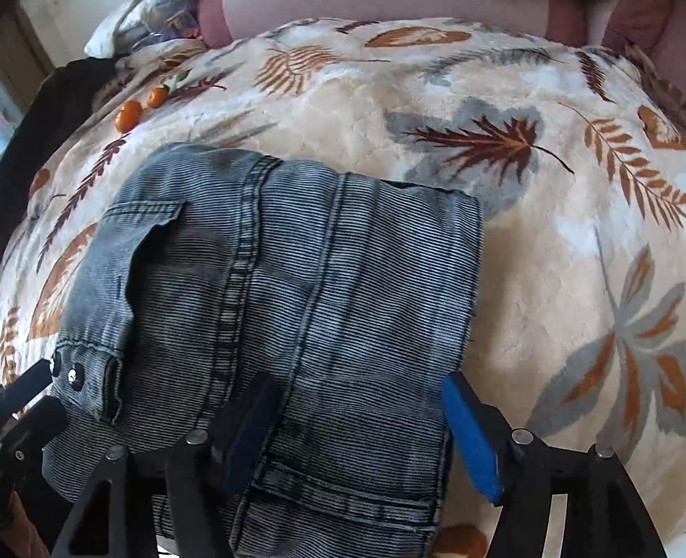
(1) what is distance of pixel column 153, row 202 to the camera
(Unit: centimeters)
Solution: 14.2 centimeters
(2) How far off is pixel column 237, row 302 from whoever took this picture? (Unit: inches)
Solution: 4.7 inches
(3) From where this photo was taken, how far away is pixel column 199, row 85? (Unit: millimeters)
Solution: 330 millimeters
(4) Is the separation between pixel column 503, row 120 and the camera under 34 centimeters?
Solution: Yes
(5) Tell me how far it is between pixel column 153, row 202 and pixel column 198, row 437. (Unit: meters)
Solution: 0.133 meters
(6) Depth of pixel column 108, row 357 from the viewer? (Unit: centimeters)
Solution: 9.8 centimeters
